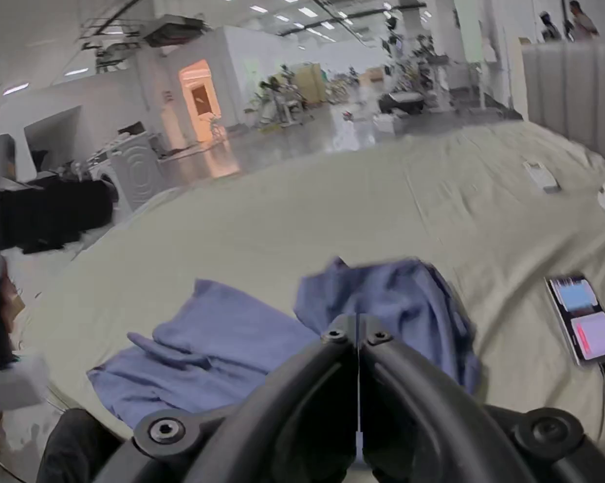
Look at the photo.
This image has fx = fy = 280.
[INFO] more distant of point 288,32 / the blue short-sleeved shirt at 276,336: point 288,32
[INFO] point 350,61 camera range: 6.31 m
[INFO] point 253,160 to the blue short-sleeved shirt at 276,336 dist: 3.74 m
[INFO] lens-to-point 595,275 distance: 0.25 m
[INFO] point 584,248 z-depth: 0.29 m
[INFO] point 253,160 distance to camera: 3.85 m
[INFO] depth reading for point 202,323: 0.47 m
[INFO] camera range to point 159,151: 7.32 m
